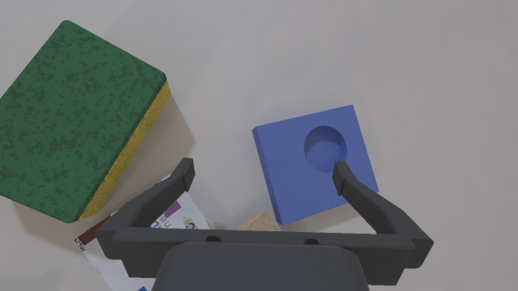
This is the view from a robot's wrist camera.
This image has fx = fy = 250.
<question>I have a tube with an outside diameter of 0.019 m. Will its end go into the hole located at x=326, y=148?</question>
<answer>yes</answer>
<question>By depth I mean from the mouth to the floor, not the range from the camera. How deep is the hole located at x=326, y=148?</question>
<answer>0.010 m</answer>
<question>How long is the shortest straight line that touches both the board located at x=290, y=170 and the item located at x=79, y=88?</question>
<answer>0.067 m</answer>
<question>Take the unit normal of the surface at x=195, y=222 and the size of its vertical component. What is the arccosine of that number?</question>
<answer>0°</answer>
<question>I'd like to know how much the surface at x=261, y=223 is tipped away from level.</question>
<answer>8°</answer>
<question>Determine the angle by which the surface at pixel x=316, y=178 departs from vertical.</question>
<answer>90°</answer>
